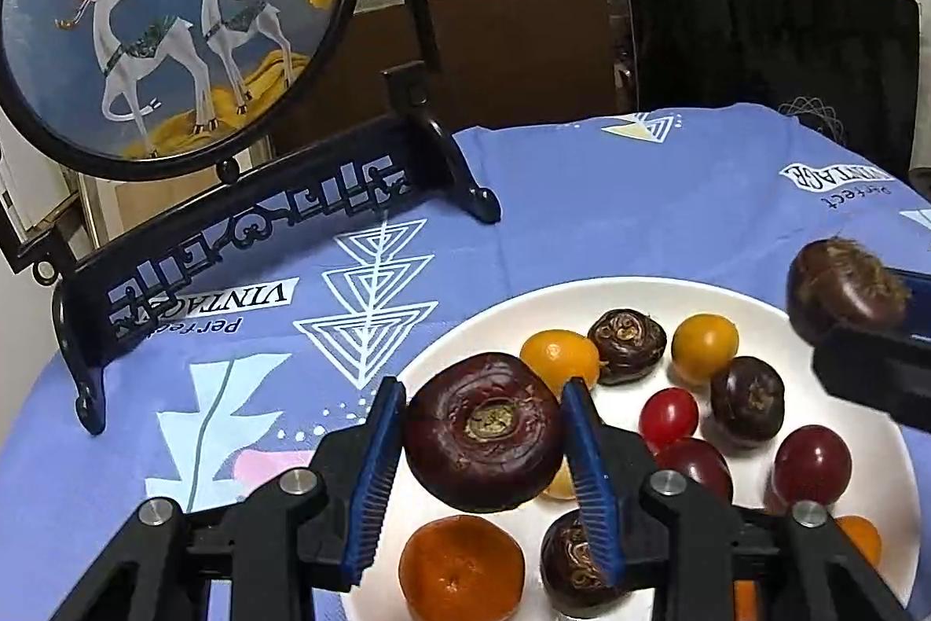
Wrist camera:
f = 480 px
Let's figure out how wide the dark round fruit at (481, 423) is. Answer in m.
about 0.039 m
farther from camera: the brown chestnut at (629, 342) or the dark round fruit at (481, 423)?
the brown chestnut
